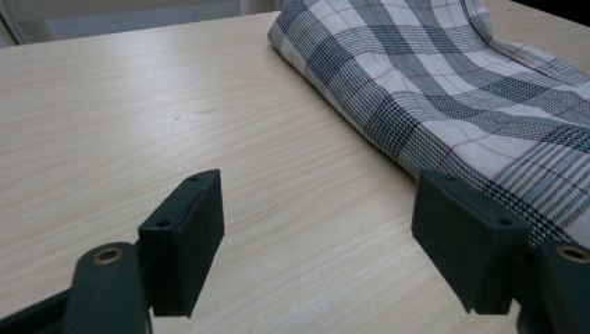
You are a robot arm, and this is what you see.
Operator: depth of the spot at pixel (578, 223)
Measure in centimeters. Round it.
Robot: 14 cm
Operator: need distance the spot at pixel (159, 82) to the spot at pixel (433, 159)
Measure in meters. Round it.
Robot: 0.26 m
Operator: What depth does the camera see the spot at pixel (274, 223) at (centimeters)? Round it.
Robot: 19 cm
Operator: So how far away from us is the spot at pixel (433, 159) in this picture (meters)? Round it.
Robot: 0.19 m
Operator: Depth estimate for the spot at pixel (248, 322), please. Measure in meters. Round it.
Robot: 0.15 m
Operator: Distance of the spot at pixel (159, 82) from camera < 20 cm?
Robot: no
